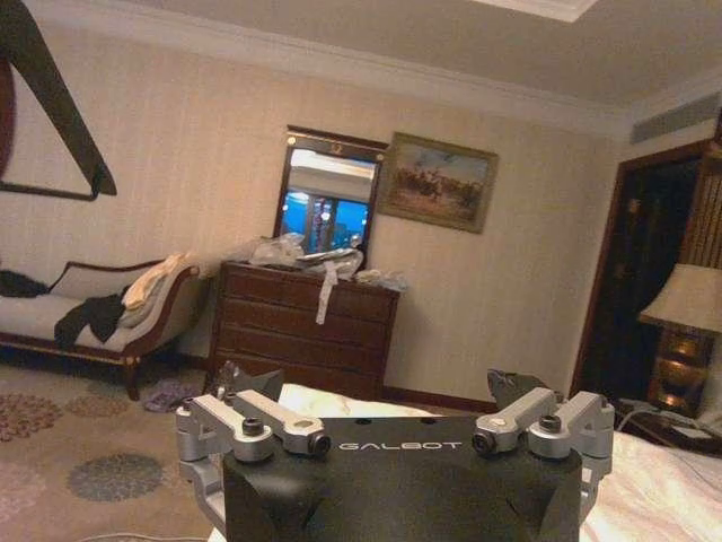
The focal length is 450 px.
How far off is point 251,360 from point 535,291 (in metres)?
2.247

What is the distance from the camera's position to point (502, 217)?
3488mm

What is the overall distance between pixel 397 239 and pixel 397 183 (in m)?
0.429

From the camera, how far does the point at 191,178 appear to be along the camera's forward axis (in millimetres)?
3310

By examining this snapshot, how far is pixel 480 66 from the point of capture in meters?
3.150

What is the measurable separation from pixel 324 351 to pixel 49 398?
1.584 metres

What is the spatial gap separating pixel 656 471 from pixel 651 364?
2.039 meters

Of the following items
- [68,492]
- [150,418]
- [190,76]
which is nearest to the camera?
[68,492]

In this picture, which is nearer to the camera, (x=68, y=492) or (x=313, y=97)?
(x=68, y=492)

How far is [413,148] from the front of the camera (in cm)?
338.3

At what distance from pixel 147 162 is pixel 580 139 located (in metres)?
3.320

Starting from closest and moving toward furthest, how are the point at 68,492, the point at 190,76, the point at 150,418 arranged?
the point at 68,492 < the point at 150,418 < the point at 190,76

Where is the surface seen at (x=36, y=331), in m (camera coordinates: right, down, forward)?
(-1.893, 0.317, 2.568)

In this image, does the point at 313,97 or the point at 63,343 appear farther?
the point at 313,97

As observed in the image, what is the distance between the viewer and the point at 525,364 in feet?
11.804

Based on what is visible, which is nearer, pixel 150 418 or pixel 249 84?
pixel 150 418

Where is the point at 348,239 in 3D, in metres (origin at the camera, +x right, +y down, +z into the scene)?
(-0.108, -0.280, 3.381)

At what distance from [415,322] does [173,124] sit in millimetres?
2355

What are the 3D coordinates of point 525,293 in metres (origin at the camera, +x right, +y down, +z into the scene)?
(1.300, 0.129, 3.550)

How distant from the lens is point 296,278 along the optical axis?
9.555 feet

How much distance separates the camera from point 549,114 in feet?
11.298

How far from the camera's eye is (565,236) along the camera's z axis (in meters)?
3.534

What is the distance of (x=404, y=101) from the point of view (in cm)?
336.3
